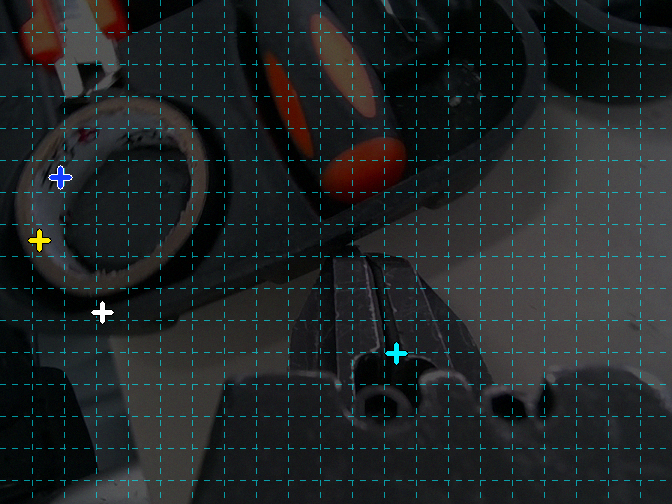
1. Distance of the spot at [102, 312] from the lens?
10.0 cm
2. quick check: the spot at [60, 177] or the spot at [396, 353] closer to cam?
the spot at [396, 353]
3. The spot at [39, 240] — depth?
10.7 cm
